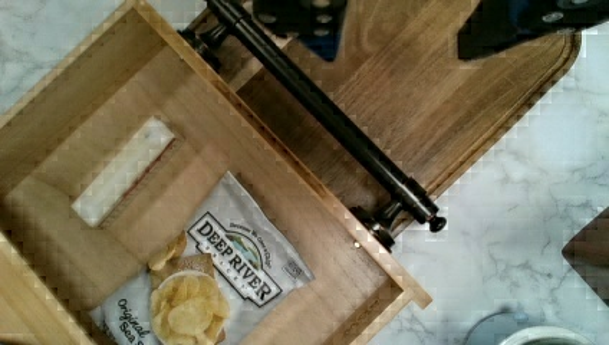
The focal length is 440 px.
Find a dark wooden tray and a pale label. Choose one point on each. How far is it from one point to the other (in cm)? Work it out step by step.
Dark wooden tray: pixel (444, 92), depth ~ 45.1 cm
Pale label: pixel (122, 173), depth ~ 41.3 cm
Gap in the image plane ~ 32.1 cm
Depth gap = 45.1 - 41.3 = 3.8 cm
Straight-line distance = sqrt(gap in the image plane**2 + depth gap**2) = sqrt(32.1**2 + 3.8**2) = 32.3 cm
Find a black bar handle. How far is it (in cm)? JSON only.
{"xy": [326, 120], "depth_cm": 38.8}
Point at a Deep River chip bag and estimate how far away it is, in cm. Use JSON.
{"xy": [216, 276], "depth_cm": 39.7}
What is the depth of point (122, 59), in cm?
42.5
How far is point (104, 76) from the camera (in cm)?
42.5
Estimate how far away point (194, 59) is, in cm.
37.9
